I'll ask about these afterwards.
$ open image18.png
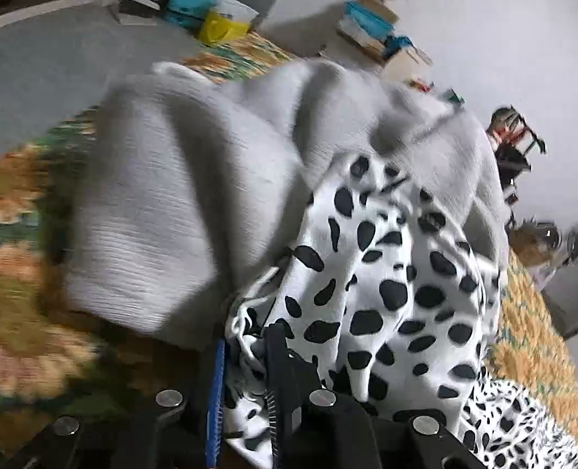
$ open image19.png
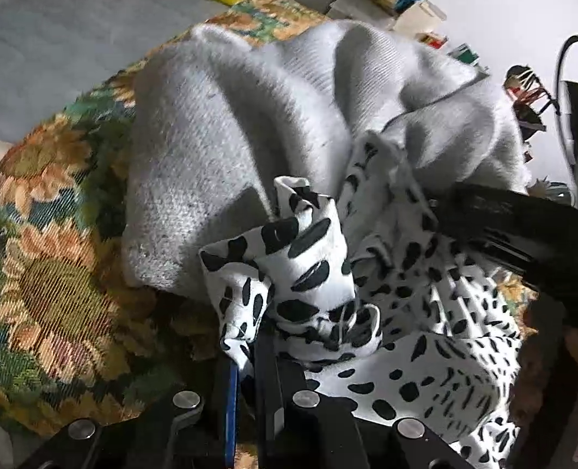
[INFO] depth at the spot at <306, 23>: 43.3 cm
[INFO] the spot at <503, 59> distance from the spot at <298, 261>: 290.3 cm
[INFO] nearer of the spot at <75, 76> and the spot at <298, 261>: the spot at <298, 261>
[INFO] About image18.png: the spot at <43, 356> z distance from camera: 10.1 cm
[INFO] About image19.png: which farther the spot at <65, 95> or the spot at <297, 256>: the spot at <65, 95>
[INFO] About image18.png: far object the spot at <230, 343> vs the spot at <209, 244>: the spot at <209, 244>
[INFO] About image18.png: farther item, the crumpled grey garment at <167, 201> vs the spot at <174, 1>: the spot at <174, 1>
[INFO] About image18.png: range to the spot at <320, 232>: 13.0 cm
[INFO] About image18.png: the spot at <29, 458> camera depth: 4.2 cm
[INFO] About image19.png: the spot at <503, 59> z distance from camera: 198.6 cm
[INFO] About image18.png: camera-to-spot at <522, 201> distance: 262.2 cm
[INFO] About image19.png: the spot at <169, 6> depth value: 158.2 cm
